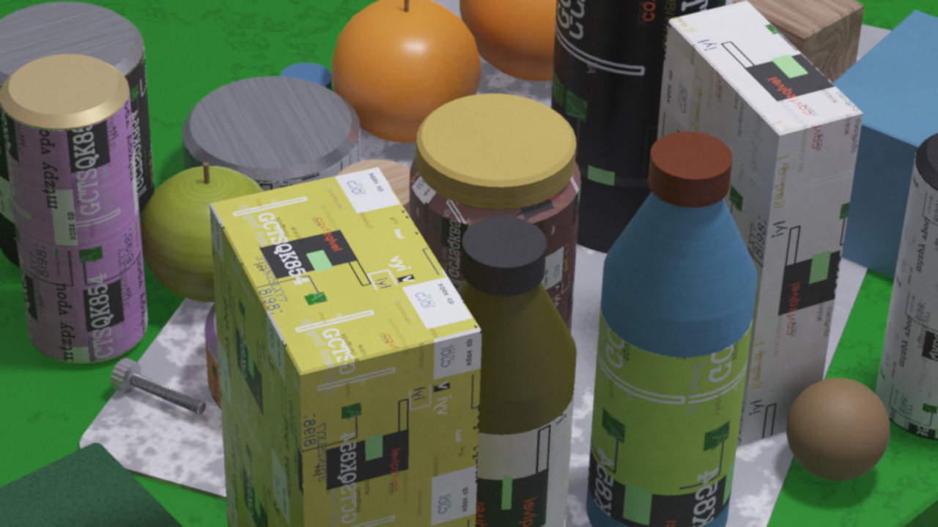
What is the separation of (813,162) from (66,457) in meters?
0.321

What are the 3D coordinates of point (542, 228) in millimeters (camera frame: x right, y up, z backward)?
(30, 14, -954)

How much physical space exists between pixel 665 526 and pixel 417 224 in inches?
6.22

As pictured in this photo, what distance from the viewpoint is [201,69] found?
4.055 feet

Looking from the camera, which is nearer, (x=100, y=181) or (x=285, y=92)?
(x=100, y=181)

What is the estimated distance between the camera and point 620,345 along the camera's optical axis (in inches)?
35.56

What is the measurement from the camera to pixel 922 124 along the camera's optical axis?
3.511ft

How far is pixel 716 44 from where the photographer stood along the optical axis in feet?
3.153

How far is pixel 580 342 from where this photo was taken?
1065mm

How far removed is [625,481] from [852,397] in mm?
107

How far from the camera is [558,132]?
96.5cm

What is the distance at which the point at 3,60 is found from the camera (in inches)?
40.96

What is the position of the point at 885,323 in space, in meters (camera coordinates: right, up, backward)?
(0.190, -0.027, -1.085)

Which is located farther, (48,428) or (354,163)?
(354,163)

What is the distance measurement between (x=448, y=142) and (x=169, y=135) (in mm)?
271

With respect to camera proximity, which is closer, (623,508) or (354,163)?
(623,508)

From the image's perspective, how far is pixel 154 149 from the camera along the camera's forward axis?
1.179 meters

